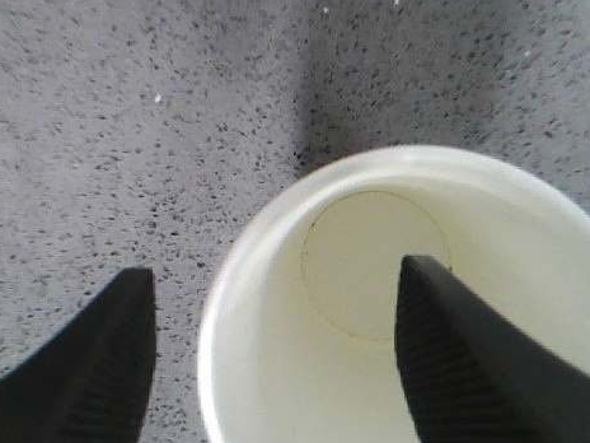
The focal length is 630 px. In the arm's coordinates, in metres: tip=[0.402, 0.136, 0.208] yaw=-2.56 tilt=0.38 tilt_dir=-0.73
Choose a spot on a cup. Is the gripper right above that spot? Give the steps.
Cup: at (303, 400)
Spot straight below the gripper: (288, 257)
Error right in the image ≈ 0.004 m
Error up in the image ≈ -0.039 m
Image right, in the arm's axes = (cos(yaw), sin(yaw)) = (cos(-2.56), sin(-2.56)) = (-0.836, -0.549)
Image up, in the arm's axes = (-sin(yaw), cos(yaw)) = (0.549, -0.836)
Move = error right × image right + error up × image up = 0.004 × (-0.836, -0.549) + (-0.039) × (0.549, -0.836) = (-0.025, 0.030) m
Goal = tip + move = (0.402, 0.136) + (-0.025, 0.030) = (0.377, 0.166) m
Distance to move = √((-0.025)² + 0.030²) = 0.039 m
Lined up (within 0.02 m)? 0.039 ≥ 0.02, so no
